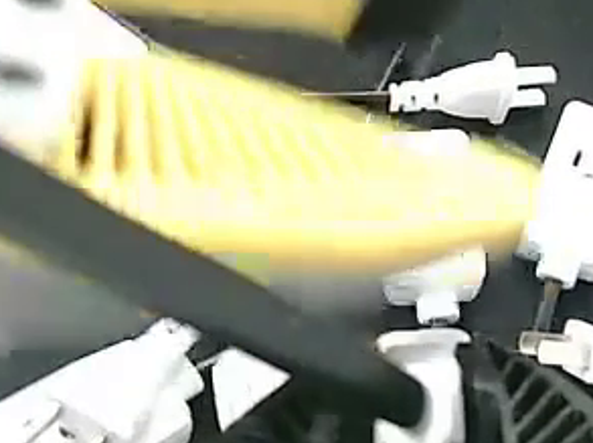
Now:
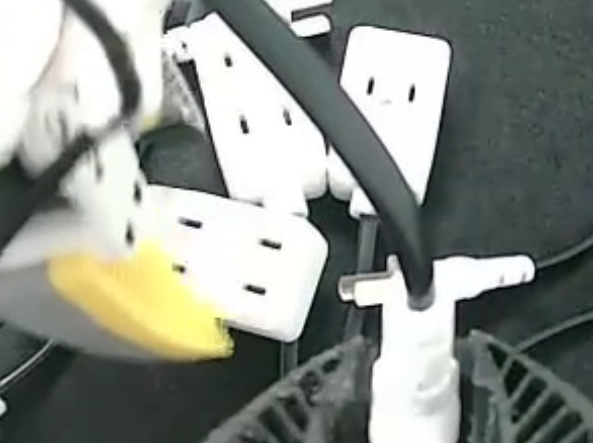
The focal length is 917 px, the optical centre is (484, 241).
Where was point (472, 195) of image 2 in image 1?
out of view
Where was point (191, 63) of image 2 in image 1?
[419, 113]
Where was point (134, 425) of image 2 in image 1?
hidden
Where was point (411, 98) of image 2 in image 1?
out of view
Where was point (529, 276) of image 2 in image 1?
out of view
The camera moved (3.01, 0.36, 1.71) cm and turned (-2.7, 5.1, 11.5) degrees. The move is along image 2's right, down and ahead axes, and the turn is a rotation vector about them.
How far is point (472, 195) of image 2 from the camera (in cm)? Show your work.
Same point in image 1: out of view, so can't triangulate
Estimated depth: about 26.9 cm
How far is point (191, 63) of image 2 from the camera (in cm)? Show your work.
Same point in image 1: (419, 113)
Lens distortion: small
Without the rotation = (419, 113) rotated by (2.7, -5.1, -11.5) degrees = (307, 91)
Disparity in x = 307 - 191 = 116 px
Pixels from centre = 307 - 484 = -177 px
Depth = (focal length * move right - pixels from centre * move ahead) / disparity = (917 * 3.01 - (-177) * 1.71) / 116 = (2760.17 - (-302.67)) / 116 = 3062.84 / 116 = 26.4 cm
